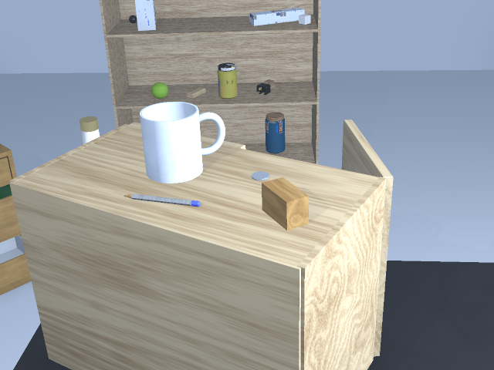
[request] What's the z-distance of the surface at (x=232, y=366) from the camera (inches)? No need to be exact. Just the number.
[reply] 30
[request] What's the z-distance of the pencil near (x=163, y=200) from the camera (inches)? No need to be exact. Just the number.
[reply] 31
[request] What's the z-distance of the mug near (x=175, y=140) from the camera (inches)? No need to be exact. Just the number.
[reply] 32
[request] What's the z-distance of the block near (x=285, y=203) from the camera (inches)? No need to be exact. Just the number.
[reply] 28
